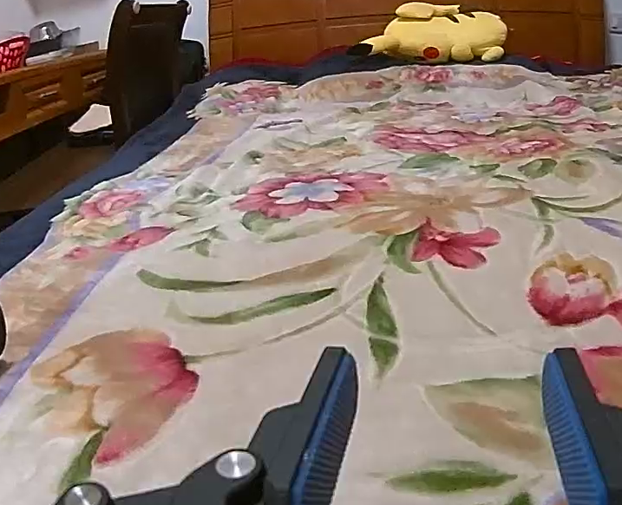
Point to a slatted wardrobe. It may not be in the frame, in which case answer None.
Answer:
None
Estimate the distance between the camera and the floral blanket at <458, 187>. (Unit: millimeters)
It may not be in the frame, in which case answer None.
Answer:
680
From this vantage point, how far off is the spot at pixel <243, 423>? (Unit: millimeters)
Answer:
331
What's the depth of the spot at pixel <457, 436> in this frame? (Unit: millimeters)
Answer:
294
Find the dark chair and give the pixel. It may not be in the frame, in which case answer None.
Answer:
<146, 57>
